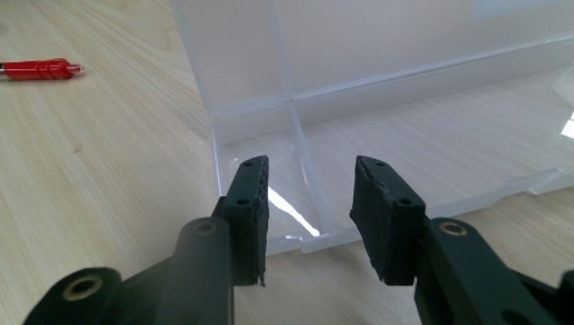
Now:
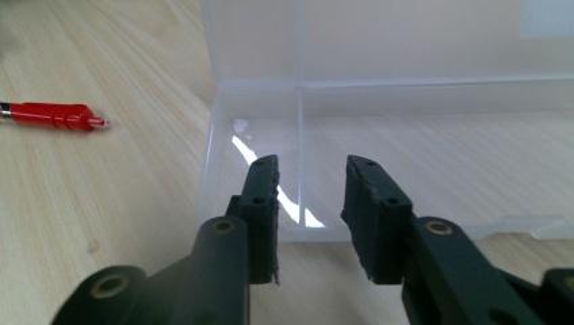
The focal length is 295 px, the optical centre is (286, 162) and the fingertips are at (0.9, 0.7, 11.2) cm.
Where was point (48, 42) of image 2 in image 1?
[28, 23]
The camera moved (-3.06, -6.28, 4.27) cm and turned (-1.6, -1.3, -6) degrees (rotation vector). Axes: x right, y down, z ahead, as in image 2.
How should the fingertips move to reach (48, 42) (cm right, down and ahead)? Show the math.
In image 1: (28, 23)
Lens distortion: small
With the camera's turn undone = (28, 23) rotated by (1.6, 1.3, 6) degrees = (52, -10)
Disparity in y = -10 − 42 = -52 px
Pixels from centre = -10 − 162 = -172 px
Depth = (focal length × move down − pixels from centre × move ahead) ÷ disparity = (295 × (-6.28) − (-172) × 4.27) ÷ (-52) = (-1852.6 − (-734.44)) ÷ (-52) = -1118.16 ÷ (-52) = 21.5 cm
Right of the camera ≈ -17.5 cm
Down from the camera ≈ -8.8 cm
Offset = (right, down, depth) − fingertips = (-17.5, -8.8, 21.5) − (0.9, 0.7, 11.2) = (-18.4, -9.5, 10.3) cm
Between the fingers? no
